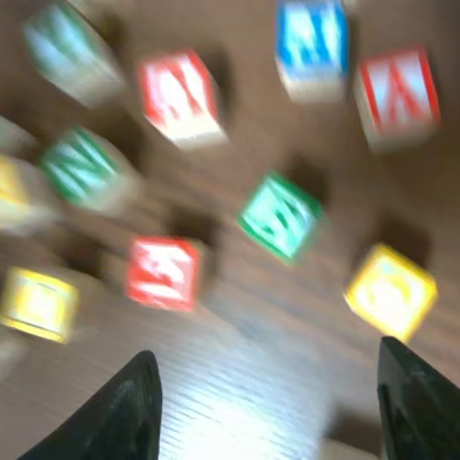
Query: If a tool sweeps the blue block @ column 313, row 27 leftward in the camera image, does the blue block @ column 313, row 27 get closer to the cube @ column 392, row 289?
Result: no
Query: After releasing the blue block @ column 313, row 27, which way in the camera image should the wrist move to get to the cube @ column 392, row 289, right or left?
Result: right
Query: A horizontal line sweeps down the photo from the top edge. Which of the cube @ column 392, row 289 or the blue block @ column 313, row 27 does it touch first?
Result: the blue block
